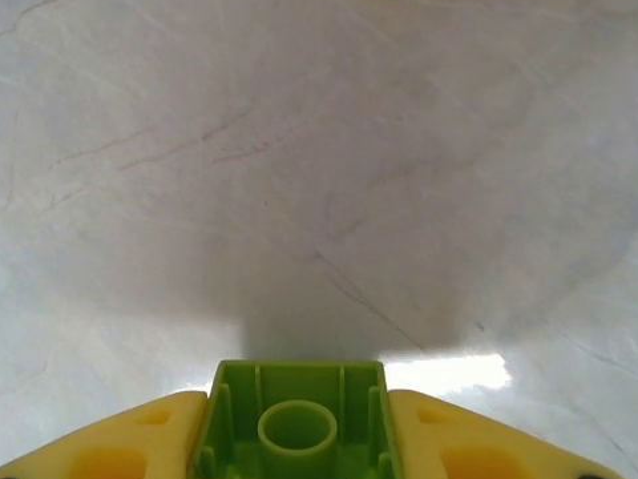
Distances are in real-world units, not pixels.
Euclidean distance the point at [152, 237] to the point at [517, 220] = 70 mm.
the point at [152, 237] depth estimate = 103 mm.
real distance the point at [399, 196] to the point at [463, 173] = 12 mm.
